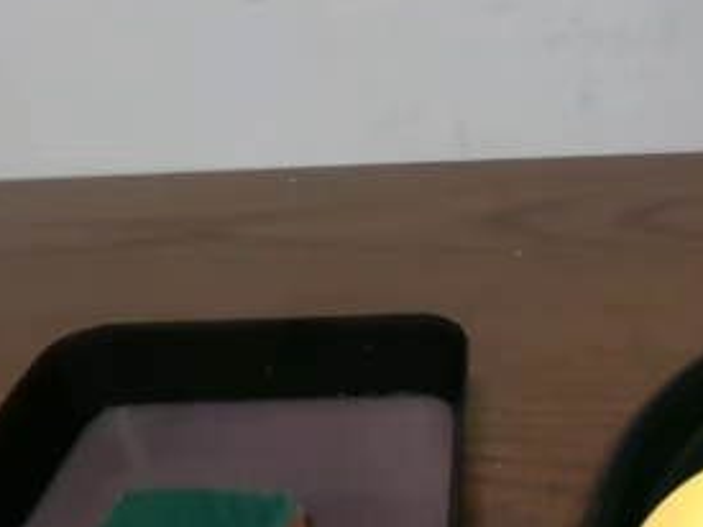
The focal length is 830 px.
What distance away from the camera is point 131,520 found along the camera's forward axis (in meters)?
0.29

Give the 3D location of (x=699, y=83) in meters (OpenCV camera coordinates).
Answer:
(0.235, -0.122, 0.545)

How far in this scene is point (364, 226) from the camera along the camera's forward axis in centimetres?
53.8

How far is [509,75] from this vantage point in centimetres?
56.6

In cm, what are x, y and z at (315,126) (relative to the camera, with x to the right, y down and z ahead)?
(-2.4, -9.8, 61.3)

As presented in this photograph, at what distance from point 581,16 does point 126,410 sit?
1.217ft

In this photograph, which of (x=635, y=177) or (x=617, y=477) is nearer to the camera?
(x=617, y=477)

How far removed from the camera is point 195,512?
0.956ft

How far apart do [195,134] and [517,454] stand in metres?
0.39

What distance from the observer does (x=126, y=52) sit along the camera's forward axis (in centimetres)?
61.3

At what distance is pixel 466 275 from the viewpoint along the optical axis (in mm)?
466

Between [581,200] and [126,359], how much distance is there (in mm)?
297

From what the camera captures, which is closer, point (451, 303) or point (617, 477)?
point (617, 477)

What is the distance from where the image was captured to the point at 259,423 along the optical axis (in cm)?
37.5

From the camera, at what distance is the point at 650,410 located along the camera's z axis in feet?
1.06

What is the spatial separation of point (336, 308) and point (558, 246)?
0.448 ft

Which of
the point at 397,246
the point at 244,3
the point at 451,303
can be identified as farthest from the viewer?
the point at 244,3

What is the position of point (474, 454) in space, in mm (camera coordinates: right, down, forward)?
(52, 80, 340)

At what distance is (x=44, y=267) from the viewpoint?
21.49 inches

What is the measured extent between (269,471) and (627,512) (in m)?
0.15

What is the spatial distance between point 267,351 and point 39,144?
0.37 m

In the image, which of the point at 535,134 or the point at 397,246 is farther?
the point at 535,134

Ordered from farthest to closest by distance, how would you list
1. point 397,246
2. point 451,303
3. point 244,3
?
point 244,3, point 397,246, point 451,303
